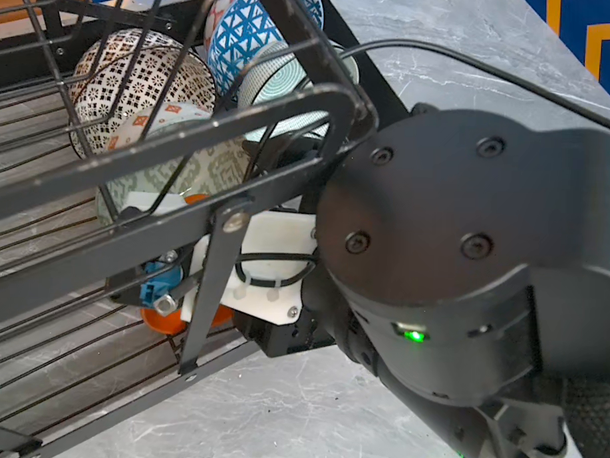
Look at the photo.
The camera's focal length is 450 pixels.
Of the surface at (593,154) and the surface at (353,4), the more remote from the camera is the surface at (353,4).
The surface at (483,186) has a depth from the camera of 0.111 m.
From the surface at (353,4) to the surface at (333,221) it is 0.507 m.
